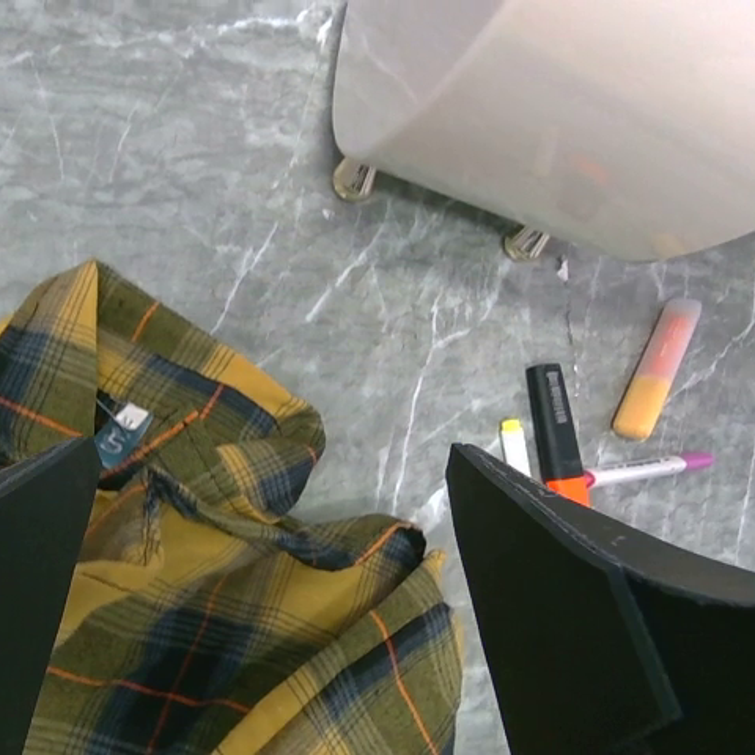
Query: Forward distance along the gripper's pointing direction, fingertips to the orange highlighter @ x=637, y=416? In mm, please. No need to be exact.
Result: Roughly 161 mm
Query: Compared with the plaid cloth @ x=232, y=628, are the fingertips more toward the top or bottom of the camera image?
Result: Top
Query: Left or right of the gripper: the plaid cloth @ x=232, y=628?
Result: Left
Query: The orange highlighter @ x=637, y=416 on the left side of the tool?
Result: No
